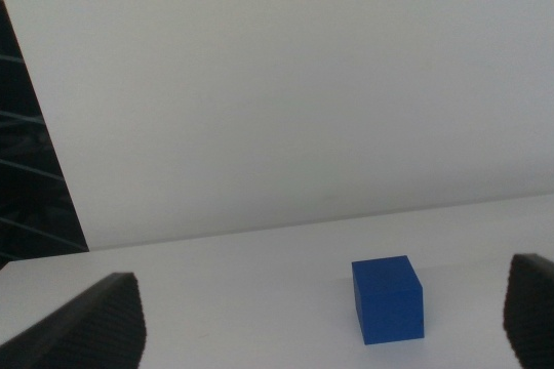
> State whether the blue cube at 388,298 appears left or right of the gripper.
Right.
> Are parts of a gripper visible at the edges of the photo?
Yes, two dark fingers.
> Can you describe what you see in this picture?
A single blue block sits on a plain white surface in front of a pale, blank backdrop. Two dark gripper fingers poke in at the lower left and right edges. A dark area with faint lighter streaks shows at the far left.
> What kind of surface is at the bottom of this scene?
It is a smooth, plain white surface.
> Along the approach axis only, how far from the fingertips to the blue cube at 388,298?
21.0 cm.
